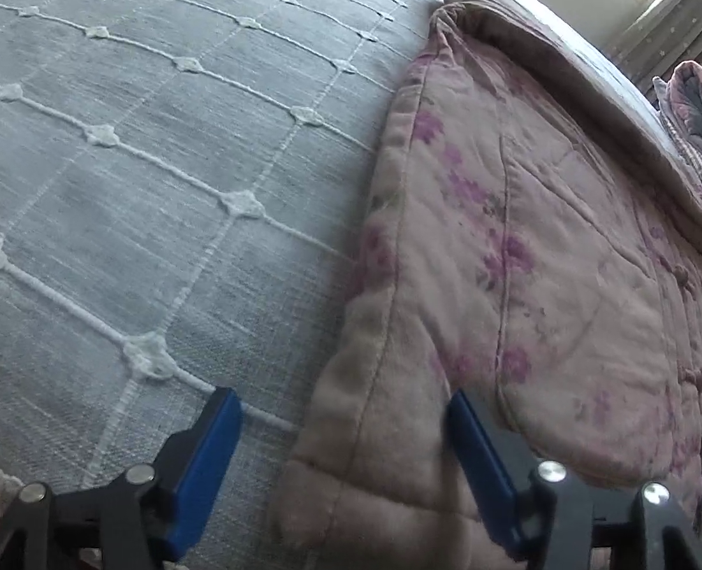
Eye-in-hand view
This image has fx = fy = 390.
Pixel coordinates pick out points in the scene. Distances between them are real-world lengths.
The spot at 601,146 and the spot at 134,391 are 39.0 cm apart.
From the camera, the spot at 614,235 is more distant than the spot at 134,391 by 12.0 cm.
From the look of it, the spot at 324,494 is 9.0 cm from the camera.
